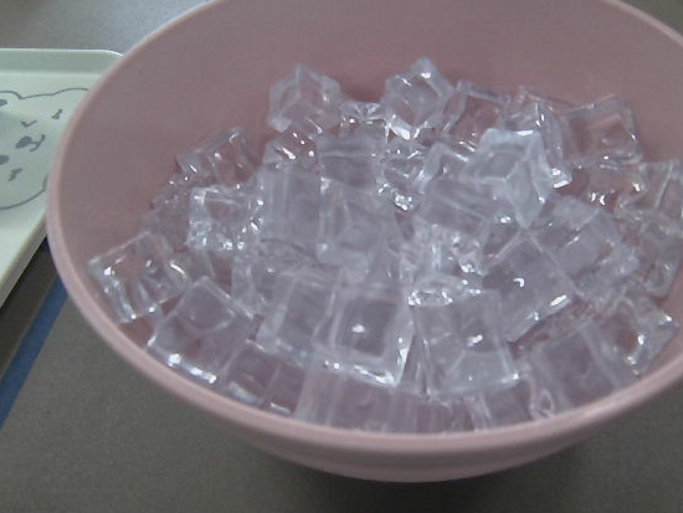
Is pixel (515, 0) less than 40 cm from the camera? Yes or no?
Yes
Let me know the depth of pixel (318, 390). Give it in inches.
About 5.6 in
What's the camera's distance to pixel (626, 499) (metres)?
About 0.185 m
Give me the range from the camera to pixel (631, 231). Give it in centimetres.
About 17.3 cm
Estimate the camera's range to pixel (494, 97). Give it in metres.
About 0.233 m
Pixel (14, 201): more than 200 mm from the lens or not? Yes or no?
Yes
